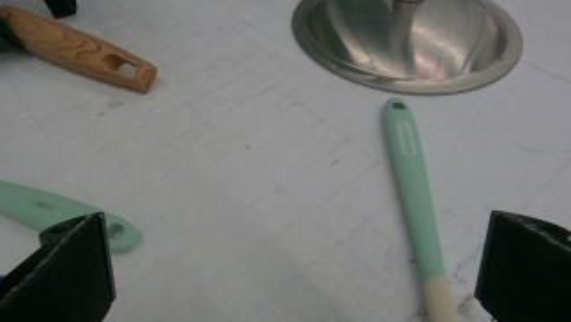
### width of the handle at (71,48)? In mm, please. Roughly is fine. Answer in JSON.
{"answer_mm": 23}

